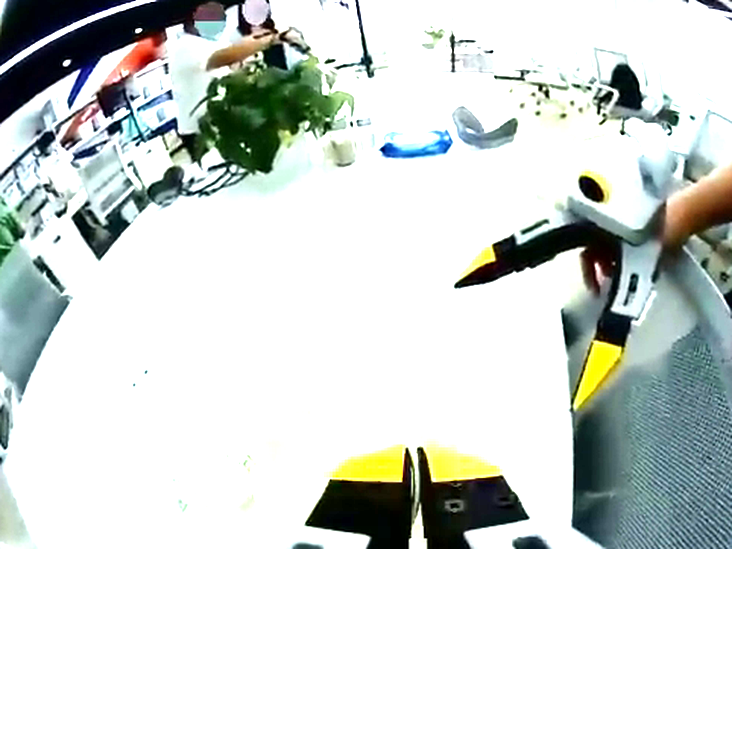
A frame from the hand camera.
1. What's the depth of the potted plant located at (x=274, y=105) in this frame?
60.4 centimetres
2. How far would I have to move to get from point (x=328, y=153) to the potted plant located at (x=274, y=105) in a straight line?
21.0 centimetres
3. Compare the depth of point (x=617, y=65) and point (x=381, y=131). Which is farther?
point (x=617, y=65)
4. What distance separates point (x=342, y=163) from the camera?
76.6 centimetres
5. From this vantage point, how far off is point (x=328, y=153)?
77.6 centimetres
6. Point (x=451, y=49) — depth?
232.9 centimetres
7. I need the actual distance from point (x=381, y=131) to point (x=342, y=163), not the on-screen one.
23.8 centimetres
